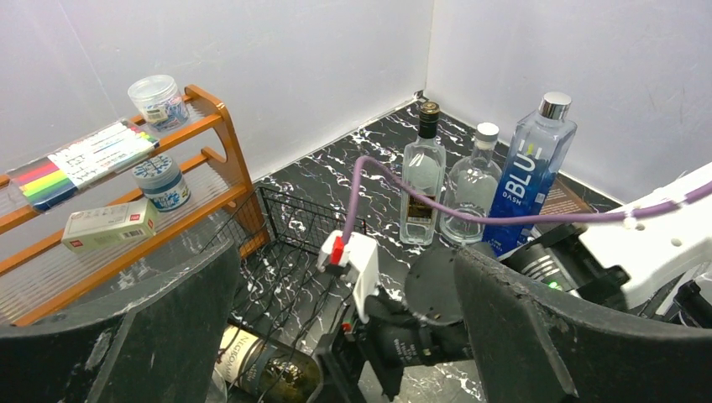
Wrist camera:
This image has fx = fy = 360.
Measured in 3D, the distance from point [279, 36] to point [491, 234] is 57cm.
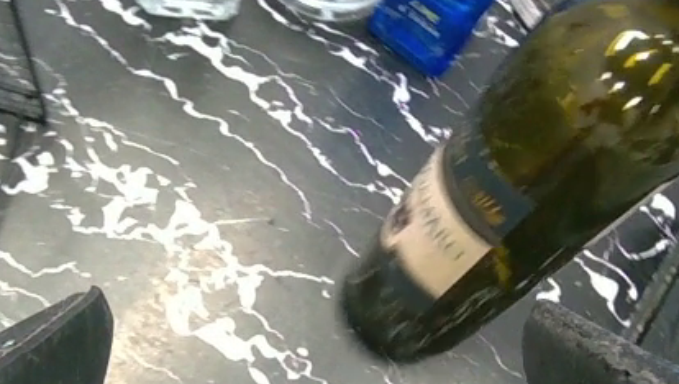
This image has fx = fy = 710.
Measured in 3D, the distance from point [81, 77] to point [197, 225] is 11cm.
